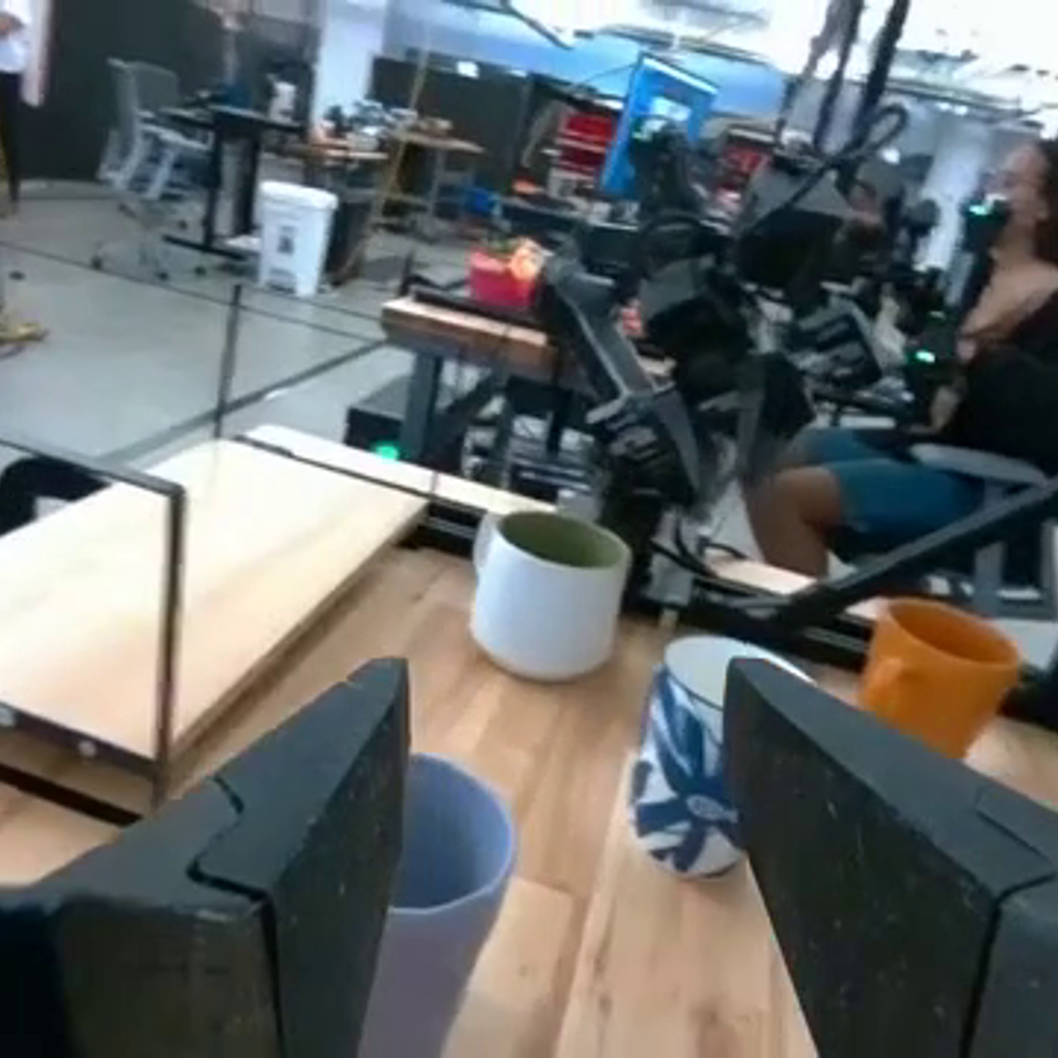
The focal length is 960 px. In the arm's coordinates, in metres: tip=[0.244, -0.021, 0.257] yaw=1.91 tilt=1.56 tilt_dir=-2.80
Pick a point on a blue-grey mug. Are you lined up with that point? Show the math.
Blue-grey mug: at (436, 839)
Where the gripper would land if it went straight down: below the image
Offset right in the image ≈ 0.006 m
Offset up in the image ≈ 0.224 m
Image right, in the arm's axes = (cos(yaw), sin(yaw)) = (cos(1.91), sin(1.91)) = (-0.333, 0.943)
Image up, in the arm's axes = (-sin(yaw), cos(yaw)) = (-0.943, -0.333)
Move = offset right × image right + offset up × image up = 0.006 × (-0.333, 0.943) + 0.224 × (-0.943, -0.333) = (-0.213, -0.069) m
Goal = tip + move = (0.244, -0.021) + (-0.213, -0.069) = (0.031, -0.090) m
Length of the move = √((-0.213)² + (-0.069)²) = 0.224 m
Lined up (within 0.02 m)? 0.224 ≥ 0.02, so no
